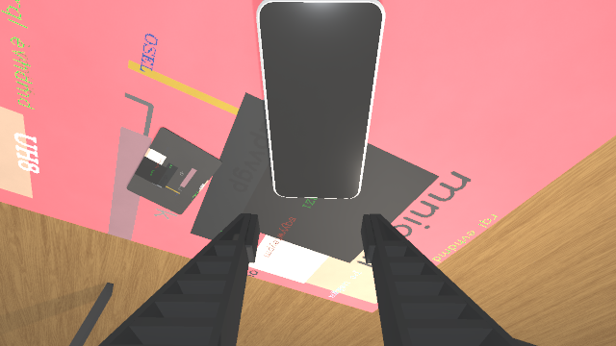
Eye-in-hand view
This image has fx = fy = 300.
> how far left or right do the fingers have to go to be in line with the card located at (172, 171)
About 4.7 inches left, I think.
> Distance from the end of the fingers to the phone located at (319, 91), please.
The gap is 4.7 inches.
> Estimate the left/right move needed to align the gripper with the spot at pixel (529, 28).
About 5.2 inches right.
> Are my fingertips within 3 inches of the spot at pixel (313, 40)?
nope
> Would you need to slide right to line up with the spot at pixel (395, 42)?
yep
